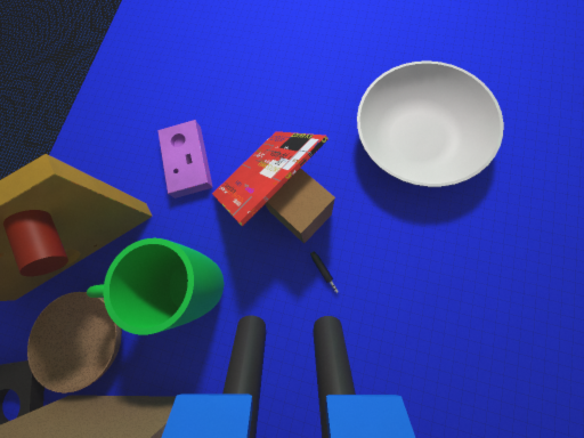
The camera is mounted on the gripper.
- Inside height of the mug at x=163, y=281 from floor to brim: 9 cm
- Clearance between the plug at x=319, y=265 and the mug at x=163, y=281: 10 cm
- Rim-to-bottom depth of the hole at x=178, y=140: 1 cm
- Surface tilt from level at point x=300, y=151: 45°
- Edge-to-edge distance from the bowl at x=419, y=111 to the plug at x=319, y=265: 11 cm
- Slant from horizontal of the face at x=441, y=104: 36°
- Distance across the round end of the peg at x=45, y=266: 3 cm
